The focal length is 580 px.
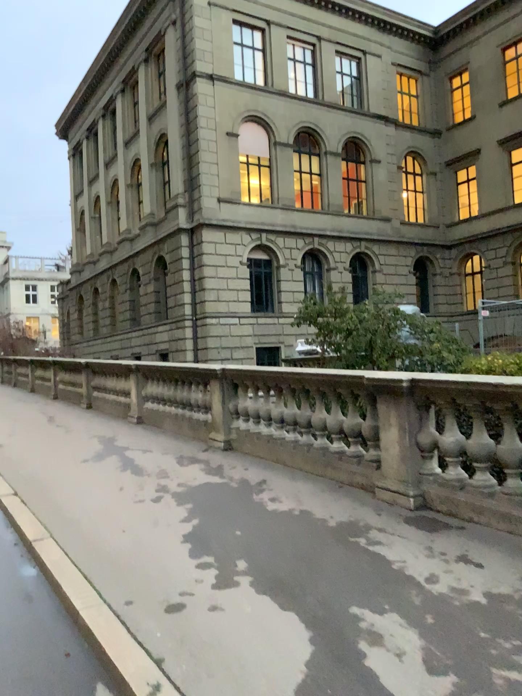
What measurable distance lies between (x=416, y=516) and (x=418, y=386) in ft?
3.27

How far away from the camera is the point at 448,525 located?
4145 mm

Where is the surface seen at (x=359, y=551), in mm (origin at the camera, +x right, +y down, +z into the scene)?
(638, 1363, 3734)

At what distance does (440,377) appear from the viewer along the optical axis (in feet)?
14.5

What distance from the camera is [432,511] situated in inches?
174

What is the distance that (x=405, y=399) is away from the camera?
15.5 feet

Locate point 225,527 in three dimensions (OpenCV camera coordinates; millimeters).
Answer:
(-254, 1387, 4297)

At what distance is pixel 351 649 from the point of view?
2.63 metres

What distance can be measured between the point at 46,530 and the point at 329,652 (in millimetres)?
2750

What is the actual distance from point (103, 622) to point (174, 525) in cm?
144

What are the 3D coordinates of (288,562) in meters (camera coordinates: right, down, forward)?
(0.18, 1.39, 3.62)

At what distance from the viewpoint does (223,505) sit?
482 cm

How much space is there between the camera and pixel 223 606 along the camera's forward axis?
310 cm

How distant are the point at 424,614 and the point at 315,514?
167 centimetres

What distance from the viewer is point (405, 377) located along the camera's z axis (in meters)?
4.64

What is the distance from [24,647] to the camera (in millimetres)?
2922
